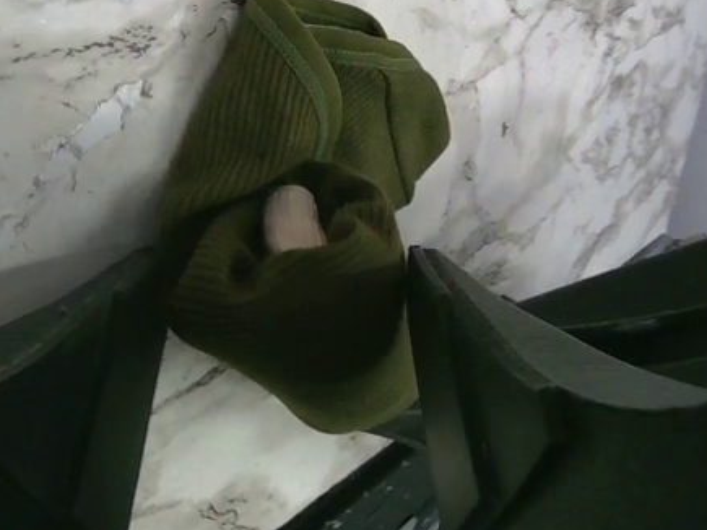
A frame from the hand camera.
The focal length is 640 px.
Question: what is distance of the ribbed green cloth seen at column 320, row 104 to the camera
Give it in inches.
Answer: 5.9

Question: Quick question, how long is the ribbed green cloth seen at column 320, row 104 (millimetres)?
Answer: 98

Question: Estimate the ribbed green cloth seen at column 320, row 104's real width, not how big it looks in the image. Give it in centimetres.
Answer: 5.2

